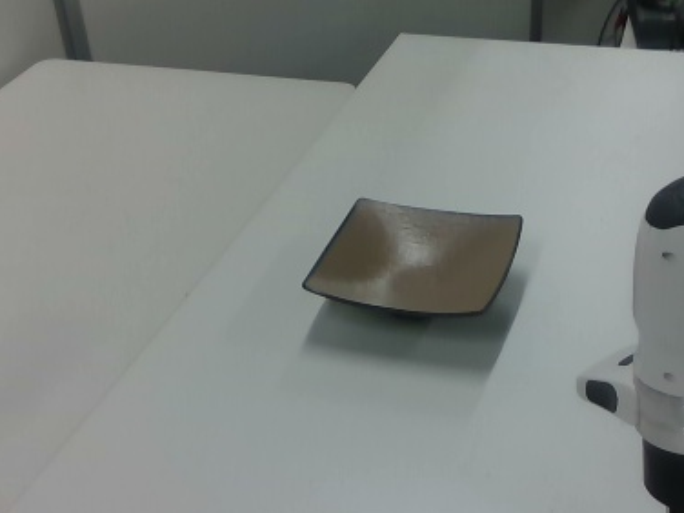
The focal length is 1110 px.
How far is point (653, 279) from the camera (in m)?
0.702
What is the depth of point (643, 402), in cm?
75.8
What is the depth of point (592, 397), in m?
0.813
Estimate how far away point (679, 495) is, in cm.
77.5
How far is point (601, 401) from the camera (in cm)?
80.6
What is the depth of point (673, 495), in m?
0.778
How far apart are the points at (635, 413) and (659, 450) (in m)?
0.034
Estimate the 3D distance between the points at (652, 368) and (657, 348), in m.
0.018
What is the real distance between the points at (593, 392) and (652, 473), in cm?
7.1
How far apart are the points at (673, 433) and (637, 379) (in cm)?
4.4
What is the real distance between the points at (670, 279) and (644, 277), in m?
0.021
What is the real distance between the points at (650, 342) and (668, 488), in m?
0.116
